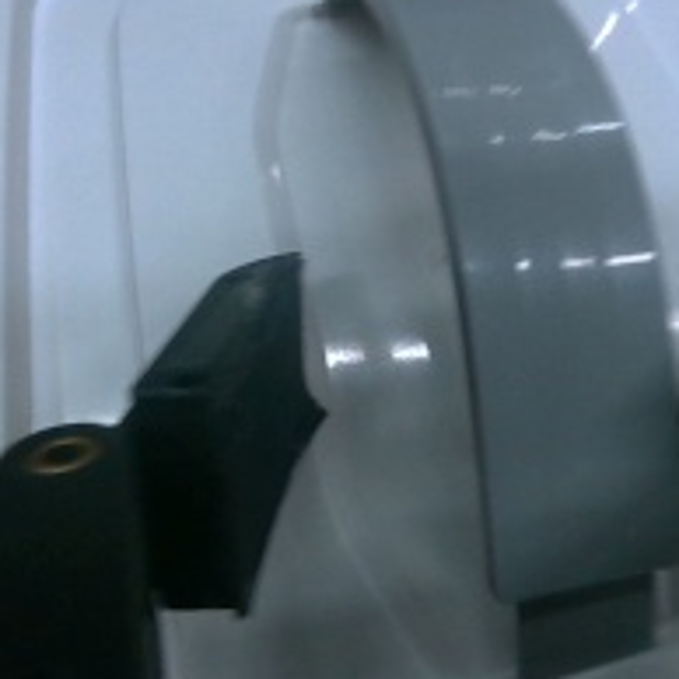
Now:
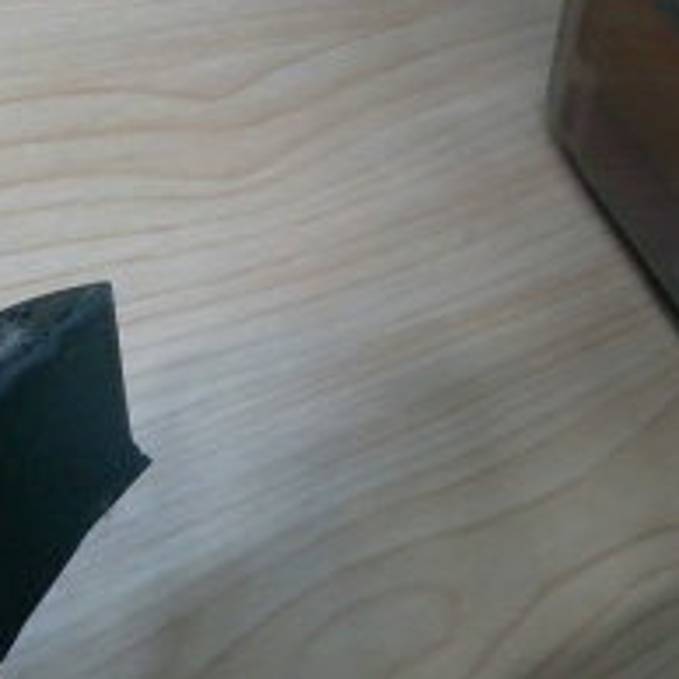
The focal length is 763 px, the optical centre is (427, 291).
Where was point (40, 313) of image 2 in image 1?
on the gripper
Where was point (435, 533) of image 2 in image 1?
out of view
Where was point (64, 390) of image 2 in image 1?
on the gripper
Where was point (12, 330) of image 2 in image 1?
on the gripper
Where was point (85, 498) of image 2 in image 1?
on the gripper
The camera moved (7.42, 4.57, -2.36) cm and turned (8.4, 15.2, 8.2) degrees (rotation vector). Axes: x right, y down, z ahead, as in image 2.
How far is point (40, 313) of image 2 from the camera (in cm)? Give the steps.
In image 1: it moves with the camera, so can't triangulate
Estimated depth ≈ 7.9 cm
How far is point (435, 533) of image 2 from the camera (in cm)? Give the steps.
In image 1: out of view, so can't triangulate
Estimated depth ≈ 12.0 cm
